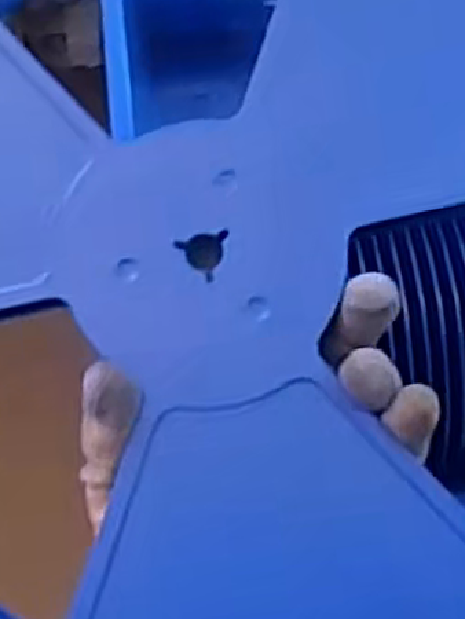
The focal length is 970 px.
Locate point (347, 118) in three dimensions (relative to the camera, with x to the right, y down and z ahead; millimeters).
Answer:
(42, -70, 350)

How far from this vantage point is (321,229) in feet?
1.115

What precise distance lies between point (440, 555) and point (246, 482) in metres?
0.065

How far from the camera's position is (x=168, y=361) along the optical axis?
0.334 metres

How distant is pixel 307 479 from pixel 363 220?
9.1 centimetres

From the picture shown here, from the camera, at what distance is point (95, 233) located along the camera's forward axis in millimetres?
344

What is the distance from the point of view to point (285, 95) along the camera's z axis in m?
0.352

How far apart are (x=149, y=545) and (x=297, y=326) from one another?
86 millimetres

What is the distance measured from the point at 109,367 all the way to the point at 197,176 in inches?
2.96

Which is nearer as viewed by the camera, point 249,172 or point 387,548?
point 387,548

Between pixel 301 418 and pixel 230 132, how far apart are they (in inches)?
4.17

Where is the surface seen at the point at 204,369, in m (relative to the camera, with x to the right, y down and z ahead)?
(-0.009, 0.020, 0.333)

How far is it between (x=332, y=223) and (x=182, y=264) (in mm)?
55

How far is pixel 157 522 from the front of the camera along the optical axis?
32.2 cm

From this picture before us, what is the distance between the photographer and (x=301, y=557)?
31.6 centimetres

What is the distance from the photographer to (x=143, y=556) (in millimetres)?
320

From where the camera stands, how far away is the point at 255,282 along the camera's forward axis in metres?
0.338

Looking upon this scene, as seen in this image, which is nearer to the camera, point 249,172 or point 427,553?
point 427,553

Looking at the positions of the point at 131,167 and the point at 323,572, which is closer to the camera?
the point at 323,572

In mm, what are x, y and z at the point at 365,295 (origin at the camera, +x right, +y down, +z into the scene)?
(45, -5, 329)

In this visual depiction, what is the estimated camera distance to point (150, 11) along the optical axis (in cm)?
98.3
